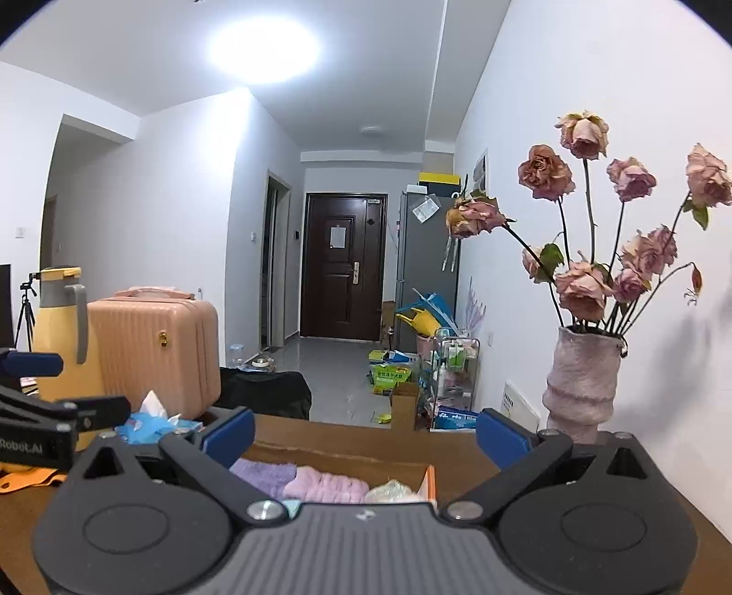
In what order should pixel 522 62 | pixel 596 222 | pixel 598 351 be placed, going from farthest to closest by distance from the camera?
pixel 522 62 → pixel 596 222 → pixel 598 351

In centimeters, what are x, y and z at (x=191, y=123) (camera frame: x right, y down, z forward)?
(-164.2, -194.0, 244.0)

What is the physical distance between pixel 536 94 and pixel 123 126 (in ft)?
11.77

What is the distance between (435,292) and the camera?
298.9 centimetres

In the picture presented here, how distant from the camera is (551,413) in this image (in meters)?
0.51

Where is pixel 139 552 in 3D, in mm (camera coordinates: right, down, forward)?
(-36, 35, 36)

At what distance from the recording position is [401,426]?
7.067 feet

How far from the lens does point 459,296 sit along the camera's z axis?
9.348 feet

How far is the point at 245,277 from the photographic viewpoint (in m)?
3.07

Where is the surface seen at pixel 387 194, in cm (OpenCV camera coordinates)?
(27.8, -189.1, 448.1)

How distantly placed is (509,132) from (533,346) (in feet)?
3.62

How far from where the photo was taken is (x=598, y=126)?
0.30 m

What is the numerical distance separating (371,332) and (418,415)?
2667 mm

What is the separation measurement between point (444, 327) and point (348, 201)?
2967 millimetres

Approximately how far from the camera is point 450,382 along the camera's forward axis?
6.802 feet

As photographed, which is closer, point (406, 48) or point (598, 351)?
point (598, 351)

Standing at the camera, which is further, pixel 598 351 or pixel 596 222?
pixel 596 222

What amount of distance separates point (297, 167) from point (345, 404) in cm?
324.8

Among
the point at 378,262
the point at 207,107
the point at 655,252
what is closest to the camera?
the point at 655,252

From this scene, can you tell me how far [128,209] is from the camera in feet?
8.55

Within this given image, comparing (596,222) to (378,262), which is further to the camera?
(378,262)

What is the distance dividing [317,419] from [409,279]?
1463 mm

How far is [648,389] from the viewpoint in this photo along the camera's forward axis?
505mm
